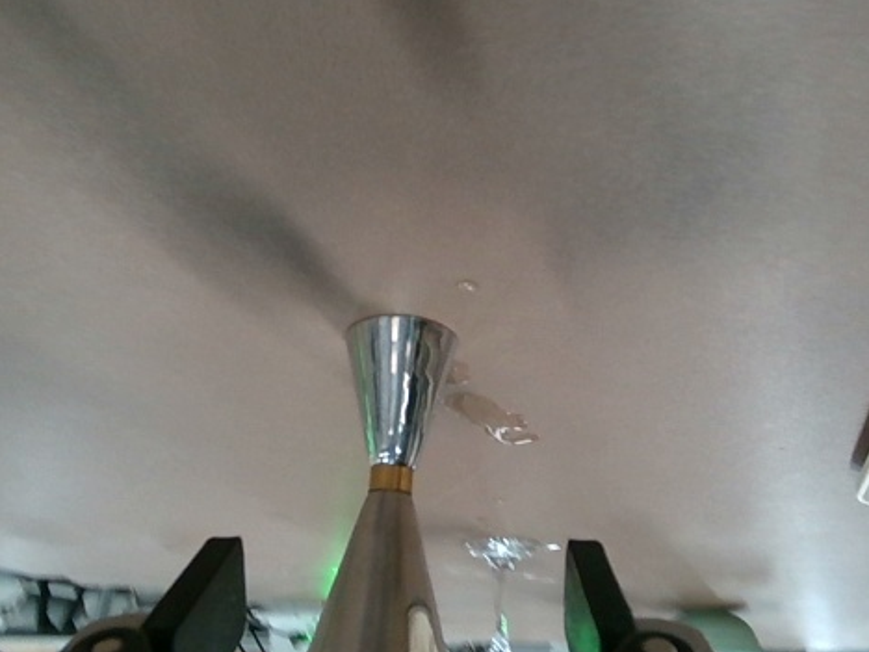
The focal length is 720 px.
Query: My fingers need to get to the shiny steel cone-shaped cup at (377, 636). Left or right, up or down, forward or back, by how much each?
Result: Left: 9 mm; down: 28 mm; forward: 34 mm.
